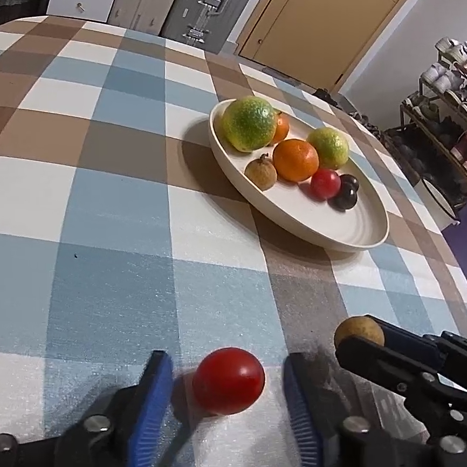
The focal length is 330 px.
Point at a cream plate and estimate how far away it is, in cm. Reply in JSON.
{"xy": [362, 227], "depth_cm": 35.4}
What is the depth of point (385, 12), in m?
2.170
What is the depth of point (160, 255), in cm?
21.7
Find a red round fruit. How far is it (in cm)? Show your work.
Pixel: (230, 376)
Edges: (199, 364), (257, 398)
Span in pixels = sqrt((257 - 199)^2 + (398 - 364)^2) = 67 px
Actual span: about 3.2 cm
Depth = focal length * actual span / span in pixels = 330 * 3.2 / 67 = 15.8 cm
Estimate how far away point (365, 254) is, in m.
0.342
